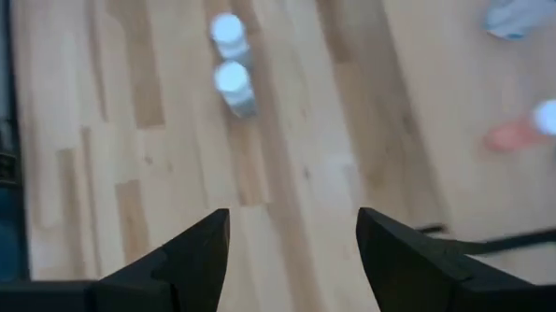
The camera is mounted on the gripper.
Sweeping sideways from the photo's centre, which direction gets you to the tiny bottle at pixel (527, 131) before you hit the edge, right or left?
right
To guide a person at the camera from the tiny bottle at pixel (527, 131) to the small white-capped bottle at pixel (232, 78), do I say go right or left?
left
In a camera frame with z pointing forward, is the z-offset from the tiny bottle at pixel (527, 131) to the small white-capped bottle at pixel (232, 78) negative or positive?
positive
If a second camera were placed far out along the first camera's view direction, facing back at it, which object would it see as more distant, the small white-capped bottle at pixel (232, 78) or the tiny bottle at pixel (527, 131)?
the tiny bottle
